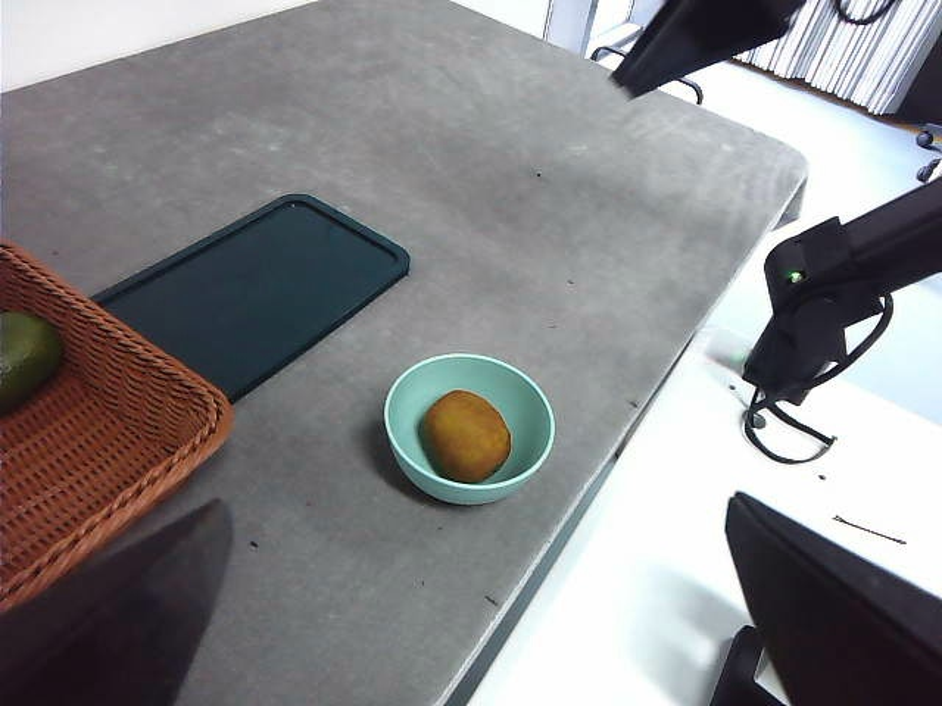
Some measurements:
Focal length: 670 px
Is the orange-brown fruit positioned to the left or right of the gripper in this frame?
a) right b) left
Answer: b
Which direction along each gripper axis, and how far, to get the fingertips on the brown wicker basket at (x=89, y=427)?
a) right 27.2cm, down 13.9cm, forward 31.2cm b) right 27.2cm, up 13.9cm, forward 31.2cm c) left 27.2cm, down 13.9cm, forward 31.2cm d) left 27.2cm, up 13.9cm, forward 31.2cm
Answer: c
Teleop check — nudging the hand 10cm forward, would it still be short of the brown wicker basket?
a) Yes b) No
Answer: a
